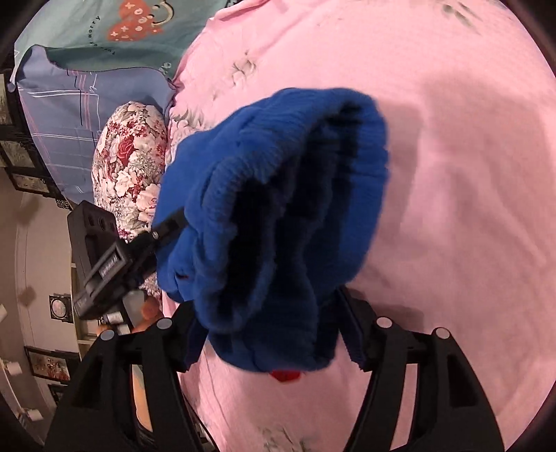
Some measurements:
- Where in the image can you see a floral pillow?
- x=132, y=167
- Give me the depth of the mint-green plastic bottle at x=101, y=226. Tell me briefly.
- I can't see the mint-green plastic bottle here.
